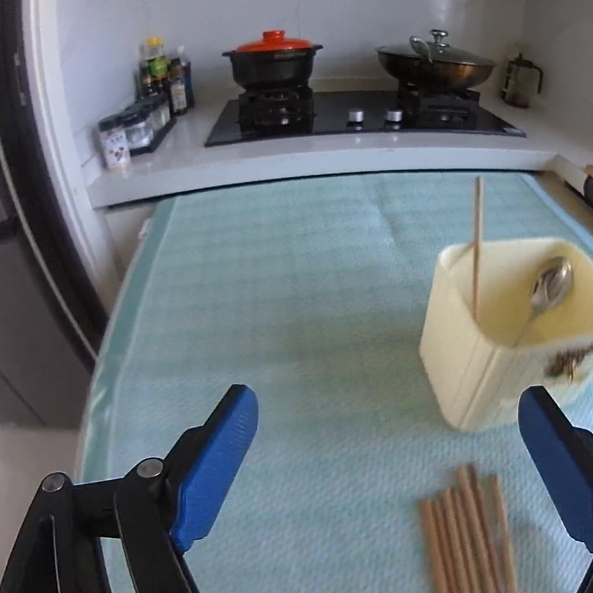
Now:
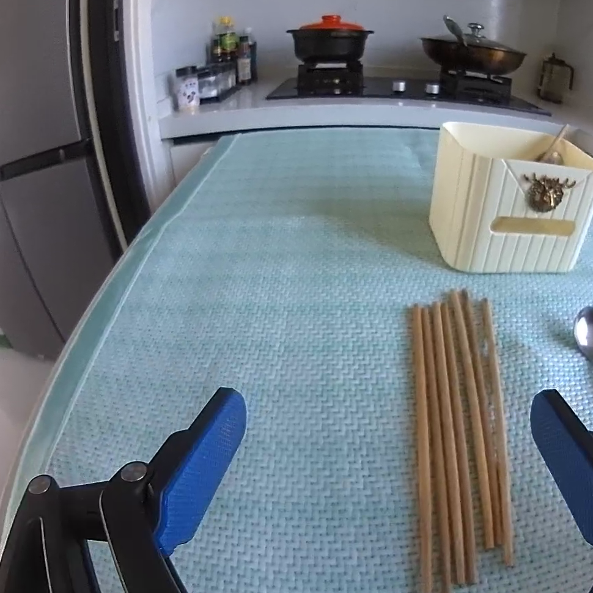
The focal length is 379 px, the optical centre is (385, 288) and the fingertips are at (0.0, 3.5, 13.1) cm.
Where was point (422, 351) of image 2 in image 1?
[438, 552]
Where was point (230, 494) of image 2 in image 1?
out of view
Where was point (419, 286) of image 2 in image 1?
[423, 463]
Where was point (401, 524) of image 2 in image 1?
out of view
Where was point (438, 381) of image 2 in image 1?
[458, 583]
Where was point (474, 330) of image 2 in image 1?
[486, 517]
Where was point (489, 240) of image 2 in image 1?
[501, 408]
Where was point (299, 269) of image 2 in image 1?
[288, 454]
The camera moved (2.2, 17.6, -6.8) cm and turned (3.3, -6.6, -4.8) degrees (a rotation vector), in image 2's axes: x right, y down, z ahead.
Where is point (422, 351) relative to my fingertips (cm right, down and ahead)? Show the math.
Same point in image 1: (438, 552)
Lens distortion: too large to triangulate
Depth by eye ≈ 28.9 cm
Right of the camera = (x - centre x) × depth / focal length = (422 - 385) × 28.9 / 379 = 2.8 cm
Down from the camera = (y - centre y) × depth / focal length = (351 - 288) × 28.9 / 379 = 4.8 cm
From the fingertips = (right, down, depth) - fingertips = (2.8, 4.8, 28.9) - (0.0, 3.5, 13.1) = (2.8, 1.3, 15.8) cm
Is that point where the fingertips would close? no
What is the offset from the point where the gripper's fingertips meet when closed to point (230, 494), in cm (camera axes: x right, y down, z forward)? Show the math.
Same point in image 1: out of view, so can't triangulate
Depth by eye ≈ 18.7 cm
Right of the camera ≈ -9.3 cm
Down from the camera ≈ 12.3 cm
From the fingertips = (right, down, depth) - fingertips = (-9.3, 12.3, 18.7) - (0.0, 3.5, 13.1) = (-9.3, 8.8, 5.6) cm
Is that point where the fingertips would close? no
